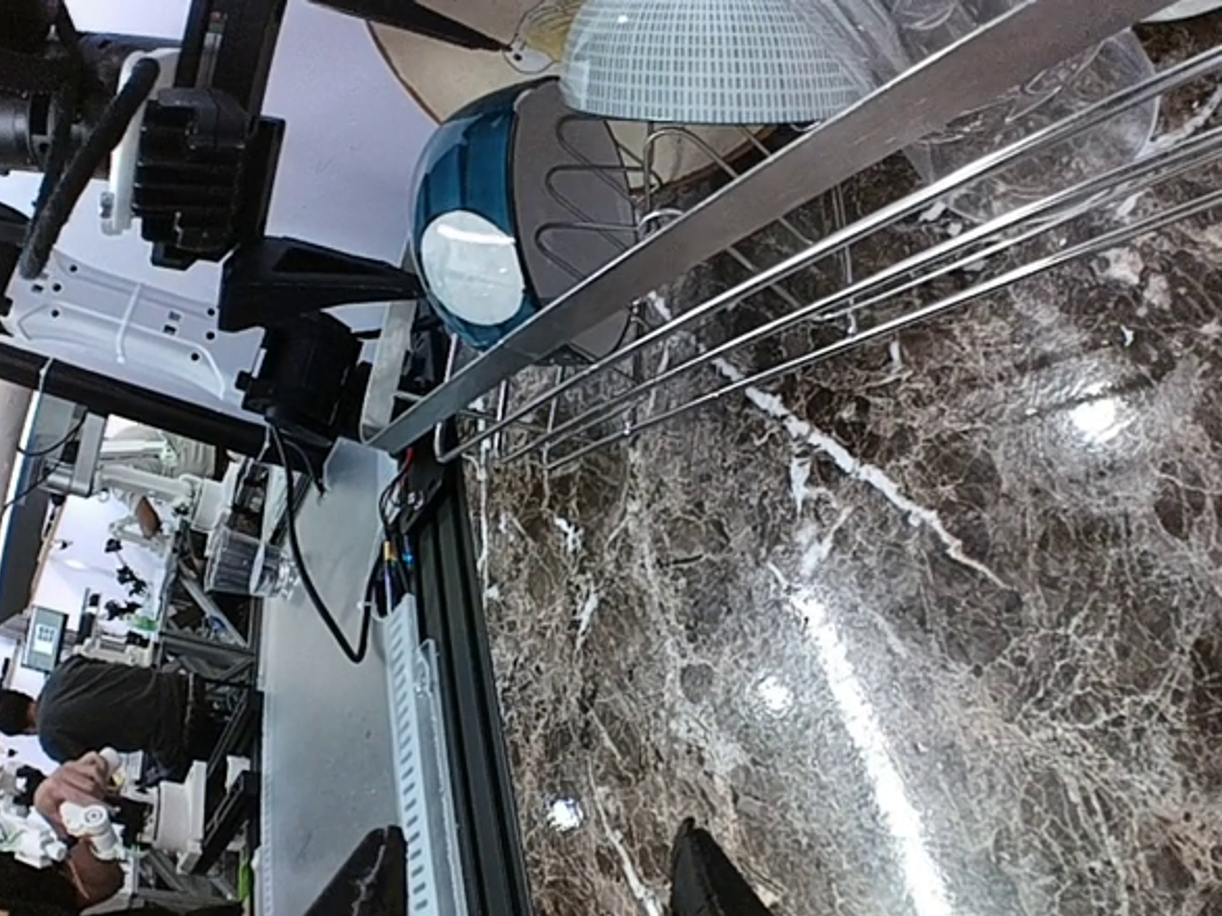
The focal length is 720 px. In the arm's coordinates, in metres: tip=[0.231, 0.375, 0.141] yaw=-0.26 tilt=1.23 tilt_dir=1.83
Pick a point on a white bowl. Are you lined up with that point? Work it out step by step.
White bowl: at (646, 61)
Going straight down, the gripper lands at: (936, 828)
Error right in the image ≈ 0.028 m, after correcting for the viewing angle (in raw pixels, the point is left of the landing spot)
Error up in the image ≈ 0.204 m
Image right, in the arm's axes = (cos(yaw), sin(yaw)) = (cos(-0.26), sin(-0.26)) = (0.966, -0.257)
Image up, in the arm's axes = (-sin(yaw), cos(yaw)) = (0.257, 0.966)
Move = error right * image right + error up * image up = 0.028 * (0.966, -0.257) + 0.204 * (0.257, 0.966) = (0.079, 0.190) m
New position = tip + move = (0.231, 0.375) + (0.079, 0.190) = (0.310, 0.565) m
Distance to move = sqrt(0.079^2 + 0.190^2) = 0.206 m
Lined up (within 0.02 m)? 0.206 >= 0.02, so no
